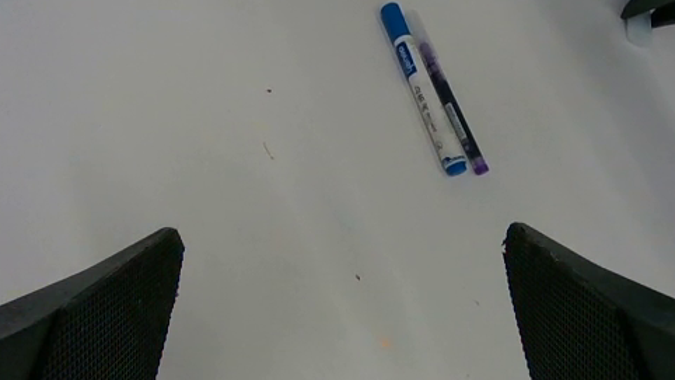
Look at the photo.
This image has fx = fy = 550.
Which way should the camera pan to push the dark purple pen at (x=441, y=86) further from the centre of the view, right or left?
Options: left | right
left
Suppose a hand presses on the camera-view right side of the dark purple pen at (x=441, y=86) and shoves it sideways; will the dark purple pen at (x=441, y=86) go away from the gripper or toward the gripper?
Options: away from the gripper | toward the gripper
toward the gripper
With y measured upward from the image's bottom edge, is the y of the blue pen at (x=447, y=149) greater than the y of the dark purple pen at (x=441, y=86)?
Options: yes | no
no
